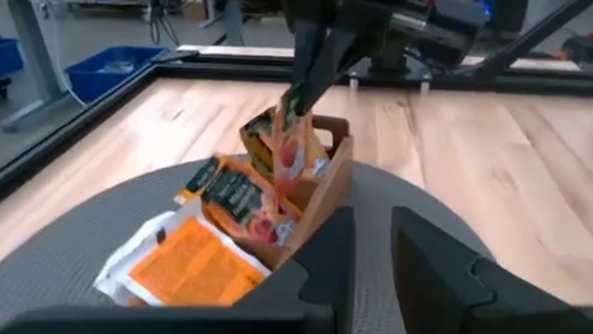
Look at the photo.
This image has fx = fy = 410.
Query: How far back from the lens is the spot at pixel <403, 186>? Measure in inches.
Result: I'd say 15.4in.
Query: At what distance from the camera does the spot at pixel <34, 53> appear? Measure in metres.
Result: 2.510m from the camera.
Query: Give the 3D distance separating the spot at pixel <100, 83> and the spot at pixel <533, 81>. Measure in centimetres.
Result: Approximately 255.2cm.
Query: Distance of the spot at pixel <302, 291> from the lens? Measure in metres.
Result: It's roughly 0.064m from the lens.
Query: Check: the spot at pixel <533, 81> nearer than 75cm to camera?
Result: yes
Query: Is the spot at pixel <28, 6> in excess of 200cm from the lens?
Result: yes
